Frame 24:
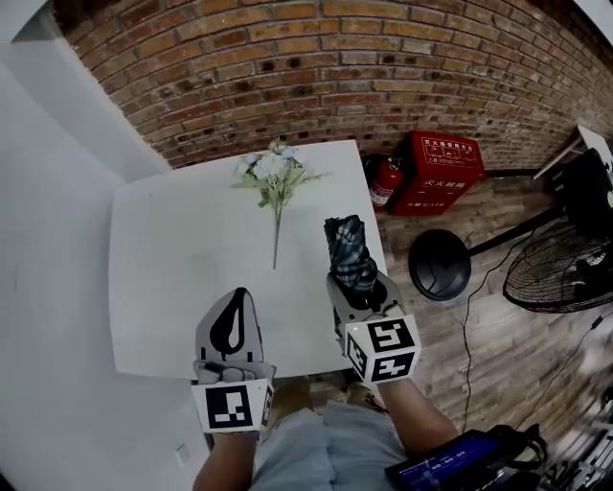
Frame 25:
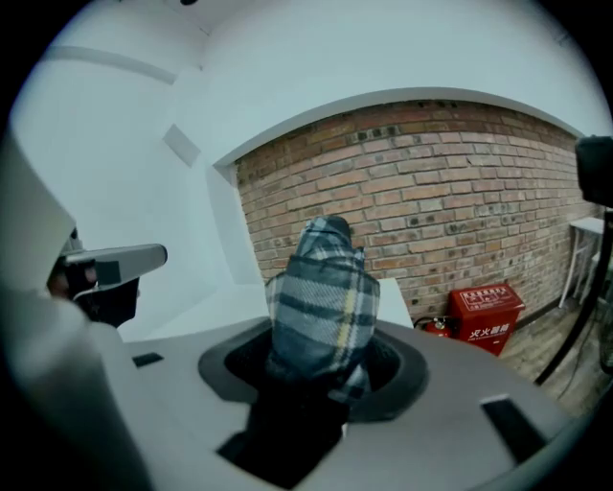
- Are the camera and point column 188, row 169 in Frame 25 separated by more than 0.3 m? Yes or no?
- yes
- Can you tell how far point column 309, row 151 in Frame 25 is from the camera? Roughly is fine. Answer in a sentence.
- The depth is 0.62 m.
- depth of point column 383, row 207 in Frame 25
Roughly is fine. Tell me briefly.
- 0.59 m or so.
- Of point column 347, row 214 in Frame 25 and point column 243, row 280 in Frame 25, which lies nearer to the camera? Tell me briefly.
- Going with point column 347, row 214 in Frame 25.
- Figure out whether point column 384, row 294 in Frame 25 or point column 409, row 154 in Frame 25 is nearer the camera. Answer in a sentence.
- I'd say point column 384, row 294 in Frame 25.
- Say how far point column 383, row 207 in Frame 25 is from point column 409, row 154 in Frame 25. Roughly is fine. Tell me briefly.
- Straight line: 0.27 m.
